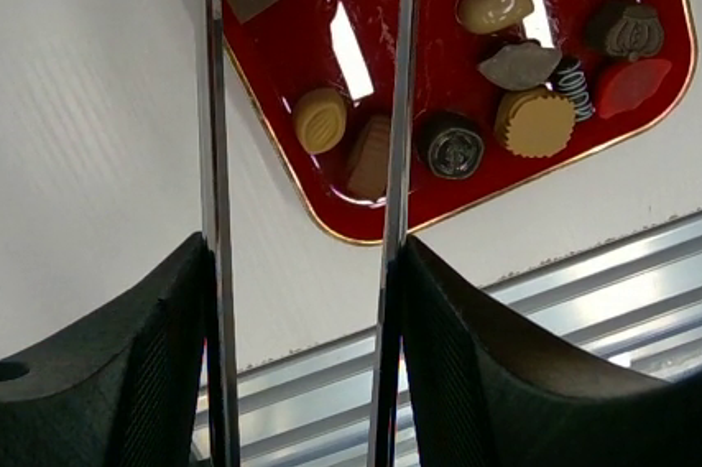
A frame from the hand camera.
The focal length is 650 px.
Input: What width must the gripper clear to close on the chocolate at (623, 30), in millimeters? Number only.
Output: 20
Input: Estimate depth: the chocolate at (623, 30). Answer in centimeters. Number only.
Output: 24.8
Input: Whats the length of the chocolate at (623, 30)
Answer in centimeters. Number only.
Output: 2.9
